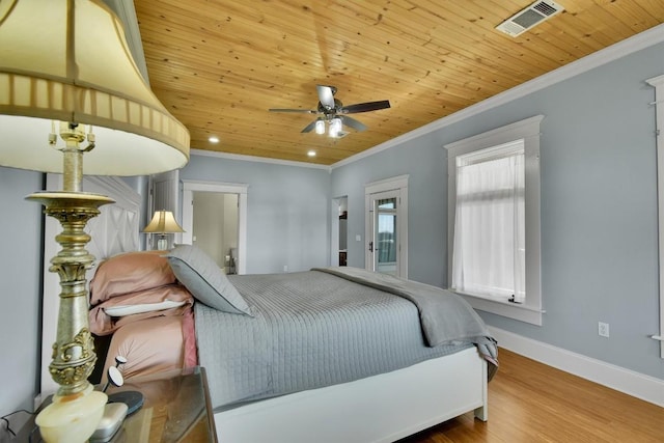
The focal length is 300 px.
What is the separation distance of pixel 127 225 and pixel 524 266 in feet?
12.0

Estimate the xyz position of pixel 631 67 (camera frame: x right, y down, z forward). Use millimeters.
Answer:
(2314, -1187, 2297)

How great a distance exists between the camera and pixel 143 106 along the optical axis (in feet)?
1.52

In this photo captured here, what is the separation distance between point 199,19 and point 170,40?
40cm

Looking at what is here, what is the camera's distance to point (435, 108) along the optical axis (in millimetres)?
3570

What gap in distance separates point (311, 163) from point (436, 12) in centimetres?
437

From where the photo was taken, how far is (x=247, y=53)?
2443 millimetres

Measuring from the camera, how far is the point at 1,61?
1.25ft

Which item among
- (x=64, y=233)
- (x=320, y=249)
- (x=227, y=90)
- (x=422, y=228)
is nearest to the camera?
(x=64, y=233)

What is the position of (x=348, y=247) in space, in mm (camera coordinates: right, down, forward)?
(324, 522, 5984)

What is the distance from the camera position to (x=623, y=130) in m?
2.34

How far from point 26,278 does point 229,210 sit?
22.8 feet

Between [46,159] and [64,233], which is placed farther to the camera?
[46,159]

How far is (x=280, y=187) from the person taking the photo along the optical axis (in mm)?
5957

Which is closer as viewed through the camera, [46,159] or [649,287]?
[46,159]

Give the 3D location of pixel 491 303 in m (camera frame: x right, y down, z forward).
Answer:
(1.74, 0.90, 3.25)

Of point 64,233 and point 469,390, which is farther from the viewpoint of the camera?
point 469,390

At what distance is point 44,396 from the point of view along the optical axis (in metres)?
0.96

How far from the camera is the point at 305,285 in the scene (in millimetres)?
2396

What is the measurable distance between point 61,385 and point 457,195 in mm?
3738

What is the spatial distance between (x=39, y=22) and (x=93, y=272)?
1466 mm

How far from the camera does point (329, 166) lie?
6477 millimetres

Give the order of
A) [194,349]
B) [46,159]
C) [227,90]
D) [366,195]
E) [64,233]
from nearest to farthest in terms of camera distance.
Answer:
[64,233], [46,159], [194,349], [227,90], [366,195]
